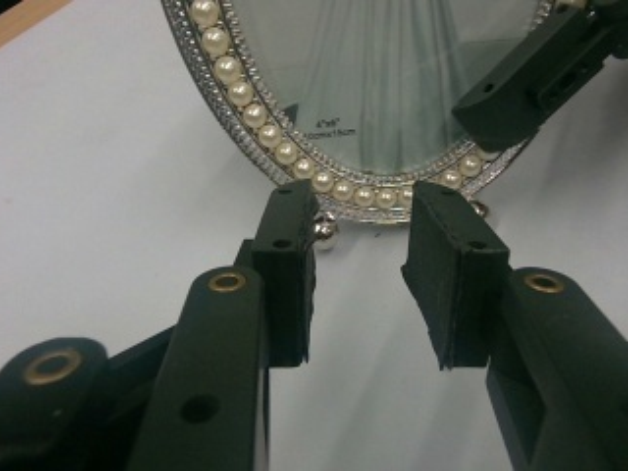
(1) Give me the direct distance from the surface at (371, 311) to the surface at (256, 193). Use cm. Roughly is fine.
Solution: Around 8 centimetres.
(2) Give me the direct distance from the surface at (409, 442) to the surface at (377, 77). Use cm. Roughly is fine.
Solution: Around 11 centimetres.
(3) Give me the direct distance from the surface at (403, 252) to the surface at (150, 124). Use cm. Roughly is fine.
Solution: Around 15 centimetres.
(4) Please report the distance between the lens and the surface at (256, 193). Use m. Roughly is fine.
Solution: It's about 0.19 metres away.
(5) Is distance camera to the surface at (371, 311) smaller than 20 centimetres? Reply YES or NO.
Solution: YES
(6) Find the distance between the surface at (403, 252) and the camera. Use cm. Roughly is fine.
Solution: Its depth is about 16 centimetres.
